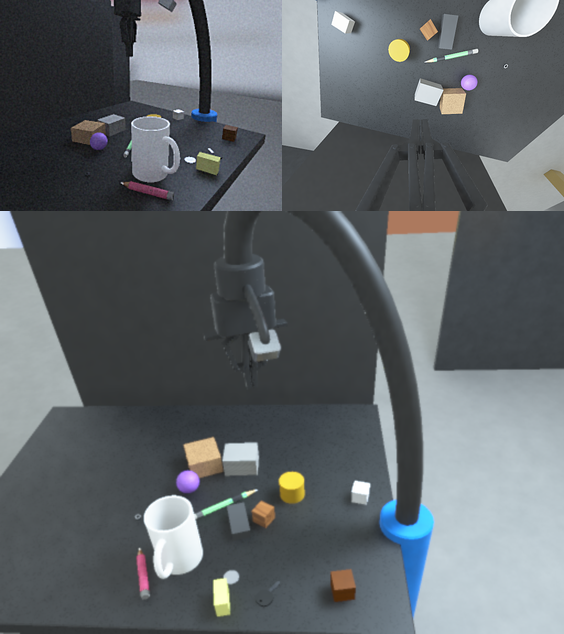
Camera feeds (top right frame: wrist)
What distance is there between the pencil at (x=453, y=55) and the cylinder at (x=399, y=50)? Round it.
14 cm
So how far away from us is the cube at (x=428, y=29) in this picture? Round it.
26 cm
Camera-to-pixel (x=305, y=109) range? Round it.
134 cm
The pencil at (x=453, y=55): less than 20 cm from camera?
No
How much is the distance from the ball at (x=468, y=82) to the box at (x=452, y=101)? Round it.
7 cm
What is the depth value of the box at (x=452, y=101)? Round it.
34 cm
